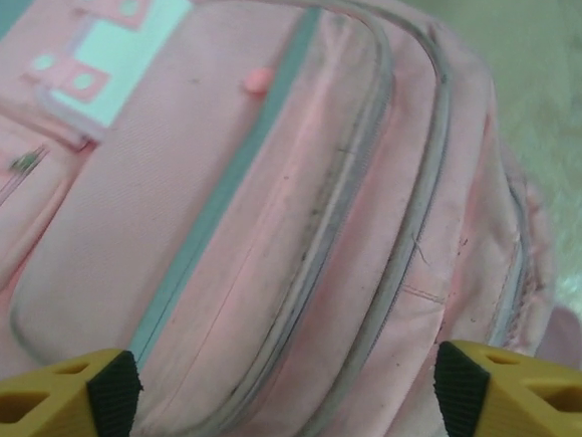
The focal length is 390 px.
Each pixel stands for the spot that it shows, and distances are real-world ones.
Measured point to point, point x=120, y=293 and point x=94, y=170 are 7.1 centimetres apart.
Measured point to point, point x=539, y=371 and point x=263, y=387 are 10.6 centimetres apart.
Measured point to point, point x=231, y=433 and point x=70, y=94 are 20.5 centimetres apart.
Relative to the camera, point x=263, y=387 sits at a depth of 15.5 centimetres.
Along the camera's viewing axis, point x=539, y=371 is 7.4 centimetres out.
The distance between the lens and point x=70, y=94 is 22.8 centimetres.
